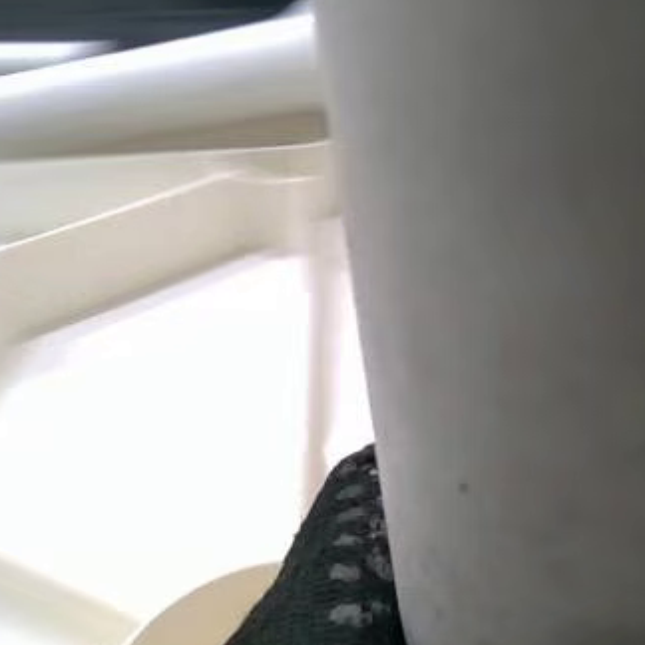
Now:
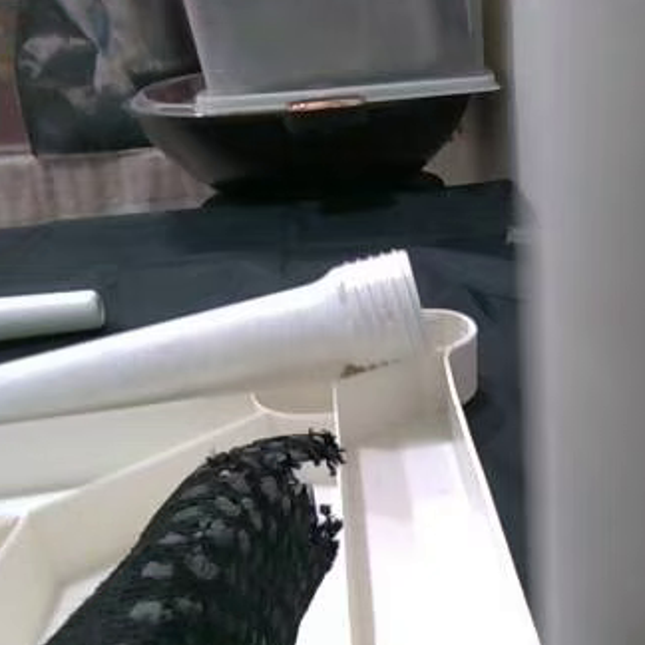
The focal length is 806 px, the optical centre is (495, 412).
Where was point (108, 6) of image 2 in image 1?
out of view
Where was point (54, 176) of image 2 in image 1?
out of view
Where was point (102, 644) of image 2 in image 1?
on the gripper
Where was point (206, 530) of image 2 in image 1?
on the gripper
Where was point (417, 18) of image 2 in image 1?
out of view
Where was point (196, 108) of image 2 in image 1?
out of view
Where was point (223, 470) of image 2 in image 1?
on the gripper
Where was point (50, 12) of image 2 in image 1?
out of view
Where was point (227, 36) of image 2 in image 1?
out of view
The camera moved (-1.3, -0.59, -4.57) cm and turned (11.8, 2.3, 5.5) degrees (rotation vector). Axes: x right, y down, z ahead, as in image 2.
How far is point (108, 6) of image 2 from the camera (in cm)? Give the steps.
Match in image 1: out of view, so can't triangulate
Depth: about 87.4 cm
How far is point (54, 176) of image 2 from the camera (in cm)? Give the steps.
Match in image 1: out of view, so can't triangulate
Depth: about 91.7 cm
